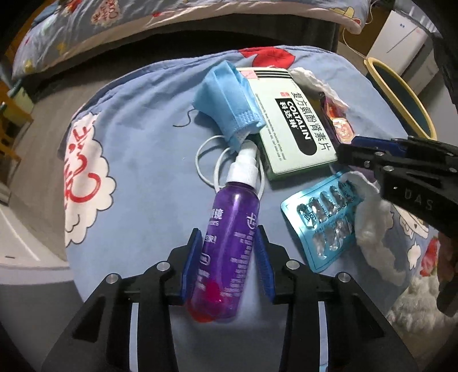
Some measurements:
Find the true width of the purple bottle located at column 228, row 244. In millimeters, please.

About 28 millimeters.

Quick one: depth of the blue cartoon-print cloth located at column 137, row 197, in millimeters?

About 133 millimeters.

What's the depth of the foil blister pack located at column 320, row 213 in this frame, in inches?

About 5.2 inches.

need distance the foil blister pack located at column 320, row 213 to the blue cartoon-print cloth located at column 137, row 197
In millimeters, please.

About 153 millimeters.

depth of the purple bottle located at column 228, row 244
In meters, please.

About 0.095 meters.

